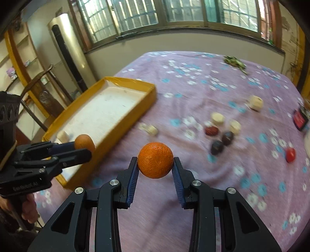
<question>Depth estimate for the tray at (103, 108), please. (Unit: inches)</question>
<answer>12.9in</answer>
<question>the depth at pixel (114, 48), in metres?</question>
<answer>1.290m</answer>
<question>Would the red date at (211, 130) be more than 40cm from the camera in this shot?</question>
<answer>no</answer>
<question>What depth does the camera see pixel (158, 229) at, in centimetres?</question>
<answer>12.7cm</answer>
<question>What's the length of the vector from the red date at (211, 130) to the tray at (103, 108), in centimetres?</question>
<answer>29.1cm</answer>
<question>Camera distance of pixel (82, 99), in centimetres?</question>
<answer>34.3cm</answer>
